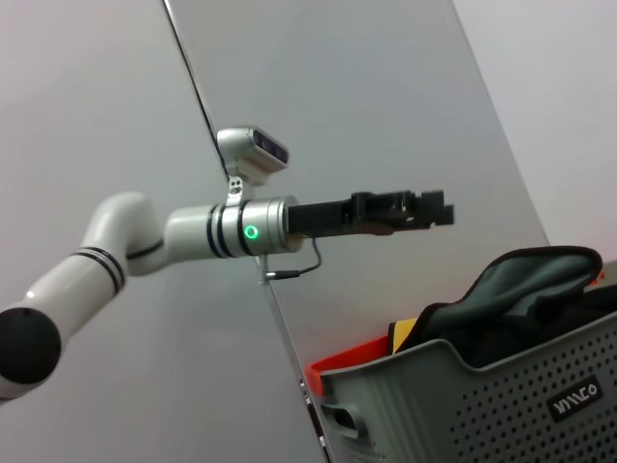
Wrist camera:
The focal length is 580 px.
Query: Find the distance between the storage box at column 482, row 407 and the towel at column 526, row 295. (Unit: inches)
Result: roughly 4.9 inches
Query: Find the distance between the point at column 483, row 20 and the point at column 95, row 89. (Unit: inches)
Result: roughly 20.3 inches
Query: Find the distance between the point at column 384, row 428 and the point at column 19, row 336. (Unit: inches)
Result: roughly 11.7 inches
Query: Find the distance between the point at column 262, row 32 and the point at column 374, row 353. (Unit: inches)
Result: roughly 17.5 inches
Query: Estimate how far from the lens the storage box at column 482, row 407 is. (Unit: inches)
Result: 19.6 inches from the camera.
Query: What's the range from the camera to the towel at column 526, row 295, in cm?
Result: It's roughly 56.3 centimeters from the lens.
